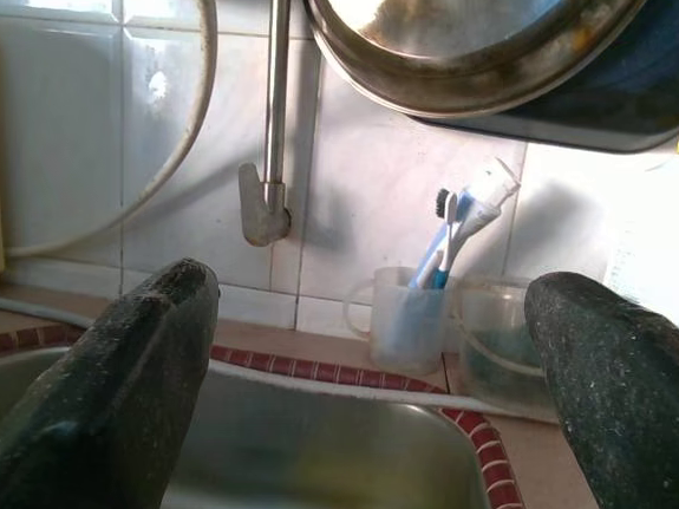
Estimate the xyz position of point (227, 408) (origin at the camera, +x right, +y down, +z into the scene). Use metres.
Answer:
(-0.095, 0.129, 0.394)

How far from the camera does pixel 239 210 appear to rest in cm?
45.2

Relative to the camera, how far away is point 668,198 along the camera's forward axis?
13.12 inches

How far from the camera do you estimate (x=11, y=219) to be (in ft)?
1.571

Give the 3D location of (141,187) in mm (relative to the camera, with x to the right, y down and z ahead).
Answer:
(-194, -66, 459)

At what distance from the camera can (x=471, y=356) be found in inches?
13.92

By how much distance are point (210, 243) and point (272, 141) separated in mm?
124

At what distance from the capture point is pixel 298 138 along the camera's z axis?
43.1cm

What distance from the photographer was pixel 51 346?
1.302 ft

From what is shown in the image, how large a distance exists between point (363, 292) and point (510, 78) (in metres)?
0.221

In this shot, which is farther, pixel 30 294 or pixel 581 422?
pixel 30 294

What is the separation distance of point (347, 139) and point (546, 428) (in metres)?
0.281

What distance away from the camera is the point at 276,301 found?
46.6 centimetres

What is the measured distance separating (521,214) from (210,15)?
0.296m

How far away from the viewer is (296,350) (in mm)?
425

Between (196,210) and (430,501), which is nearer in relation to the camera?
(430,501)

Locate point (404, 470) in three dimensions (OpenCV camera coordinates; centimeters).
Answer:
(5.1, 17.1, 37.3)

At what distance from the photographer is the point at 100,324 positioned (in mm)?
69

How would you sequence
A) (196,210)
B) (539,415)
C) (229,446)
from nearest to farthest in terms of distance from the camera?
(539,415) < (229,446) < (196,210)

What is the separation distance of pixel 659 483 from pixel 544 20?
1.046ft

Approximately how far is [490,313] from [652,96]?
0.197m

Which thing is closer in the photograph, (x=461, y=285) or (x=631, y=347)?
(x=631, y=347)

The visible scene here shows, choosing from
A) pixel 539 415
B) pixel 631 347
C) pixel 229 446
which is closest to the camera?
pixel 631 347
